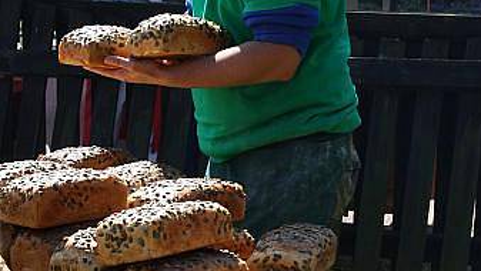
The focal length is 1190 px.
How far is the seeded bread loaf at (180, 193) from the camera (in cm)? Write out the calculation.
Edge pixels: (131, 194), (246, 210)
Actual size ≈ 29.0 cm
Size in the image = √((246 - 131)² + (210 - 194)²) = 116 px
Distance from the camera = focal length · actual size / size in the image = 1190 · 29.0 / 116 = 297.5 cm
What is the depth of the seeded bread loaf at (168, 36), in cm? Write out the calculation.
Edge pixels: (128, 36), (224, 36)
Actual size ≈ 24.5 cm
Size in the image = 224 - 128 = 96 px
Distance from the camera = focal length · actual size / size in the image = 1190 · 24.5 / 96 = 303.7 cm
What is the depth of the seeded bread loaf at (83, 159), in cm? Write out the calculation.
Edge pixels: (39, 156), (129, 161)
Actual size ≈ 25.9 cm
Size in the image = √((129 - 39)² + (161 - 156)²) = 90 px
Distance from the camera = focal length · actual size / size in the image = 1190 · 25.9 / 90 = 342.5 cm
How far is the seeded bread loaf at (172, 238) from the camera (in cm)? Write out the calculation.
Edge pixels: (95, 242), (231, 218)
Actual size ≈ 31.8 cm
Size in the image = √((231 - 95)² + (242 - 218)²) = 138 px
Distance from the camera = focal length · actual size / size in the image = 1190 · 31.8 / 138 = 274.2 cm
